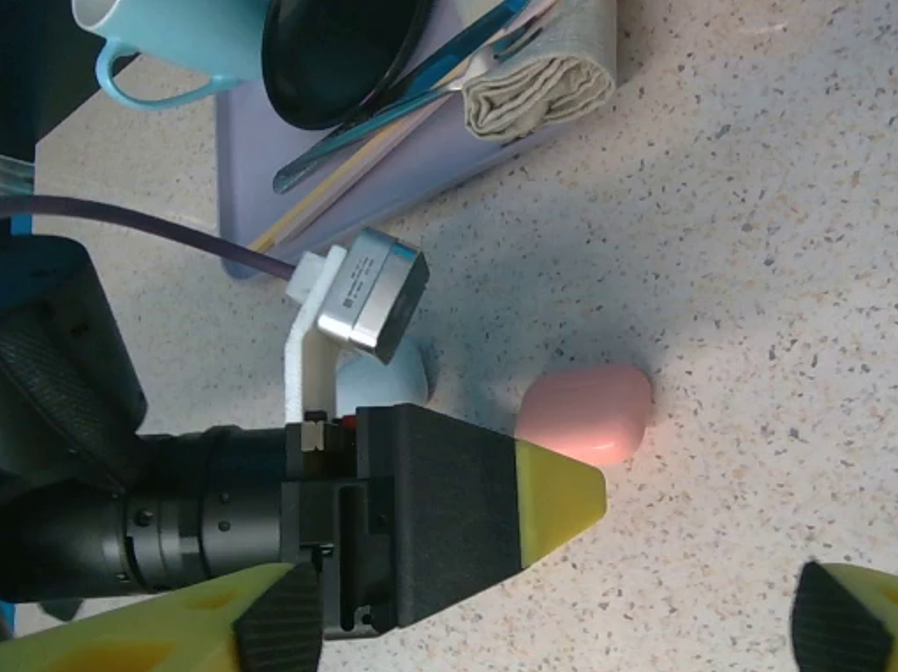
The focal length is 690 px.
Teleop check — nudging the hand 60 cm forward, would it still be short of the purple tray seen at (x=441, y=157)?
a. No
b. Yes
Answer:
a. No
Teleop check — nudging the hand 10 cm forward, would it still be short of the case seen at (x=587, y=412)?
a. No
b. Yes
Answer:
b. Yes
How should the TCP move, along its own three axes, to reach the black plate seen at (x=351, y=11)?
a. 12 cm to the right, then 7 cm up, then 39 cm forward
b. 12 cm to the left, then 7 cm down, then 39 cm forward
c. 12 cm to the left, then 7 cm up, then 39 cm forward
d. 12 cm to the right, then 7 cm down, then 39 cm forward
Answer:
c. 12 cm to the left, then 7 cm up, then 39 cm forward
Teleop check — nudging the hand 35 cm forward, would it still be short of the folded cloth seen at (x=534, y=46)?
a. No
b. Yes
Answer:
a. No
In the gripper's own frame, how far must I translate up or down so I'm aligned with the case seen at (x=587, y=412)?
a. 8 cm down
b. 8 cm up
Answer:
a. 8 cm down
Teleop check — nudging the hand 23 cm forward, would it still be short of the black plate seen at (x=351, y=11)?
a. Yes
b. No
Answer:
a. Yes
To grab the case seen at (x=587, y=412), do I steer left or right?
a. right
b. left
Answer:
a. right
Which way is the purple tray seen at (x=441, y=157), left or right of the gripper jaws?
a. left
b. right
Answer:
a. left
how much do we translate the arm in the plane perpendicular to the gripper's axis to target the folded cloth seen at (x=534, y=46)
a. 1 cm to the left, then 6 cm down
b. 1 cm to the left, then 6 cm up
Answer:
b. 1 cm to the left, then 6 cm up
